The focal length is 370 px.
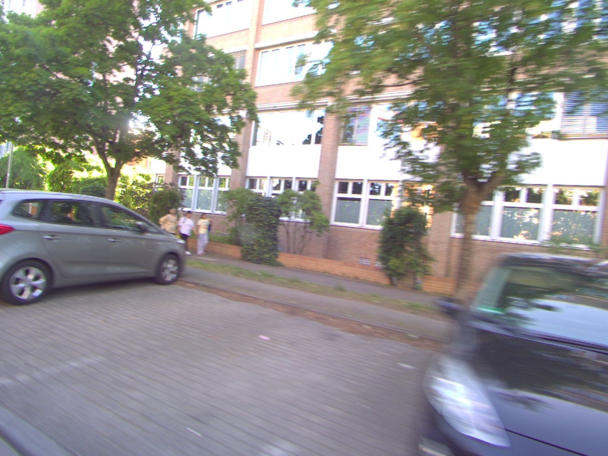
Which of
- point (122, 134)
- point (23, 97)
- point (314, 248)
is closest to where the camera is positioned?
point (23, 97)

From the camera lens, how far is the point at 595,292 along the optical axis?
2.72 meters

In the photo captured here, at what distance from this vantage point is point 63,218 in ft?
21.9

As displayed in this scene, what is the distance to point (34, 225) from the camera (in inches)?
204

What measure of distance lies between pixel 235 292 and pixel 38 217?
11.2 feet

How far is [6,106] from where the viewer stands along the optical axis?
8.65 metres

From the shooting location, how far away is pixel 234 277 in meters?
9.38

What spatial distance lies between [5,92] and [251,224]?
7817 mm

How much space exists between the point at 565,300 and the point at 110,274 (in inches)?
259

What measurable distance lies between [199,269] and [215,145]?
14.3 ft

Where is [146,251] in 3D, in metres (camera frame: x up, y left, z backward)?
(-0.42, 2.97, -6.98)

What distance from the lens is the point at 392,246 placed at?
11.2 m

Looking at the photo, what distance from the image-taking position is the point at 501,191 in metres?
7.91

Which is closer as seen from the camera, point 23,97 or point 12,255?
point 12,255

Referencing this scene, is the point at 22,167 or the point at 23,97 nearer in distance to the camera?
the point at 23,97

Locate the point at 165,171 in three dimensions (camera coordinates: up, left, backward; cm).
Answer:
(343, 877, -2362)

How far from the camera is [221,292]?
24.0 ft

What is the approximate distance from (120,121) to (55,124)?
2.22 m

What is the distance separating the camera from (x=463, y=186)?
7896 mm

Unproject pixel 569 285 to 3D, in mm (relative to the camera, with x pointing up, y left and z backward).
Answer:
(-414, -1958, -2829)

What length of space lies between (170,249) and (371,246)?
11147 millimetres

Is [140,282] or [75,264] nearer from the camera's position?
[75,264]

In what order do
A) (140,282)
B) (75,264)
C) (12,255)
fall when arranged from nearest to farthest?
(12,255), (75,264), (140,282)
